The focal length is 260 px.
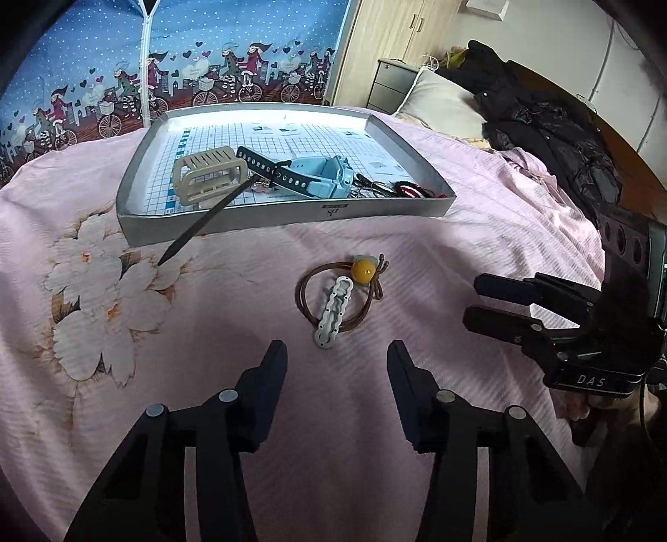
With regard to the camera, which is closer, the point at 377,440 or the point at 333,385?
the point at 377,440

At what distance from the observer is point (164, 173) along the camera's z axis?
0.705ft

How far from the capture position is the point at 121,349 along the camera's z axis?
0.110 meters

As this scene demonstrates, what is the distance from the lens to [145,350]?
0.116 meters

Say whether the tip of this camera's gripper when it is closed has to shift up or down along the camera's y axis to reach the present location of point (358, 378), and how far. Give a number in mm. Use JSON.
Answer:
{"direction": "down", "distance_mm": 22}

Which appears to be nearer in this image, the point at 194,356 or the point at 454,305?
the point at 194,356

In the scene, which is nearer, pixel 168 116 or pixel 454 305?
pixel 454 305

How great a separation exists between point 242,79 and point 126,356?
971mm

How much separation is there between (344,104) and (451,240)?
3.861 feet

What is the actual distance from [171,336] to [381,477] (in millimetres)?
143

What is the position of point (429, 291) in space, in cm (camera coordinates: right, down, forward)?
(7.8, 0.9, 20.3)

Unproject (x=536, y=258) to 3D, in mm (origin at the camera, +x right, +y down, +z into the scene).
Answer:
(289, -32, 282)

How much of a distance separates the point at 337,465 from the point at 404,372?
6.4 centimetres

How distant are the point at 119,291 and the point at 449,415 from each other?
199 millimetres

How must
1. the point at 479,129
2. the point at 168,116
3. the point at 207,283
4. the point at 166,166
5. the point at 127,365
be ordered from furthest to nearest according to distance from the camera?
the point at 479,129
the point at 168,116
the point at 166,166
the point at 207,283
the point at 127,365

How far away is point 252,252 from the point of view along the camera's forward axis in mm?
189

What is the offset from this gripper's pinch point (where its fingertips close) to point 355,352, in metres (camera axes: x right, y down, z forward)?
(0.013, 0.010, 0.024)

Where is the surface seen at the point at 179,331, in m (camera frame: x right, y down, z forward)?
(-0.095, 0.030, 0.133)

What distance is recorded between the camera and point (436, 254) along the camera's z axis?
0.235m

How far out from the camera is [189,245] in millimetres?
176

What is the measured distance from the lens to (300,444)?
10.9cm

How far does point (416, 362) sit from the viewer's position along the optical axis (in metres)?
0.155

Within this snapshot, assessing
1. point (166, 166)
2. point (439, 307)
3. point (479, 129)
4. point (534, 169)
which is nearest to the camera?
point (439, 307)

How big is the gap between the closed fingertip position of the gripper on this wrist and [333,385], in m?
0.025

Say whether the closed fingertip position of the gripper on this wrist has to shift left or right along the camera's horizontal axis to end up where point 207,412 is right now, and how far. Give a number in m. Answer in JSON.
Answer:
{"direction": "left", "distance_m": 0.039}

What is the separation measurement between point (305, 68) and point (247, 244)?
1018 mm

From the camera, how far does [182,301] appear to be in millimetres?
146
